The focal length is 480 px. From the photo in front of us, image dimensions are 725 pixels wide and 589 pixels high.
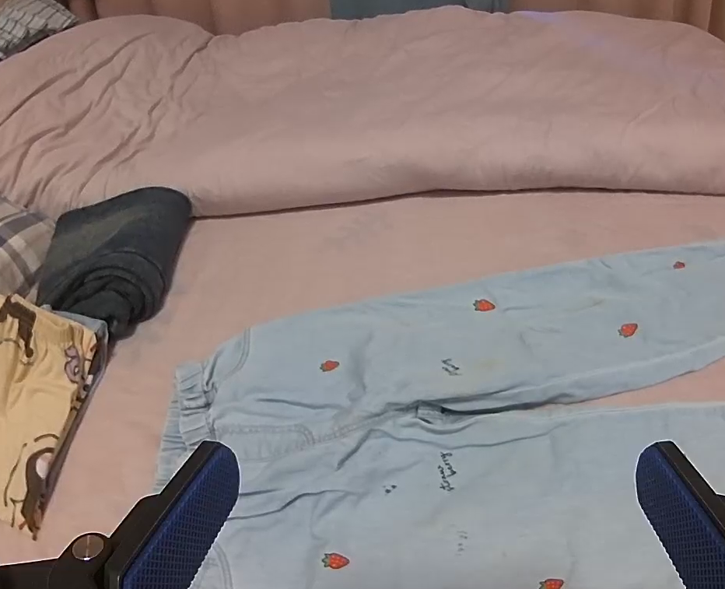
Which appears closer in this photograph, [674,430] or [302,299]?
[674,430]

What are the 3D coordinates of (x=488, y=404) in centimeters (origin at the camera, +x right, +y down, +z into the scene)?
(9.7, 8.6, 36.5)

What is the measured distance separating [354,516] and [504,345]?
0.645 ft

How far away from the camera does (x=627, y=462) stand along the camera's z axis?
0.304 metres

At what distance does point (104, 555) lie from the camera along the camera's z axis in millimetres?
68

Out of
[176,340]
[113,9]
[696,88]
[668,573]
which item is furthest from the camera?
[113,9]

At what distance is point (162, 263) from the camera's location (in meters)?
0.528

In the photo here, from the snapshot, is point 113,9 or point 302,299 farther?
point 113,9

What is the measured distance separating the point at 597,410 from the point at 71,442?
484 millimetres

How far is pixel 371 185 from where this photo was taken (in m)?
0.592

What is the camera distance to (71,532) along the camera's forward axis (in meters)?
0.329

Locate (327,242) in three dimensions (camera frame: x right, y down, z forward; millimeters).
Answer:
(-41, -61, 567)

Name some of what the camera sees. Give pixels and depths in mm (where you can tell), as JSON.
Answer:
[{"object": "folded dark garment", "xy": [116, 256], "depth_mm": 487}, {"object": "cream cartoon-print cloth", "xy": [15, 409]}, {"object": "rumpled mauve duvet", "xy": [411, 115], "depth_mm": 623}]

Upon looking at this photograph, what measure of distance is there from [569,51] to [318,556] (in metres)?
0.913

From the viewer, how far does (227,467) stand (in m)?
0.106

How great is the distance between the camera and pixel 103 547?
2.76 inches

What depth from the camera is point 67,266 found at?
511 mm

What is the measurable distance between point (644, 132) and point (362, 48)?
60.9 cm
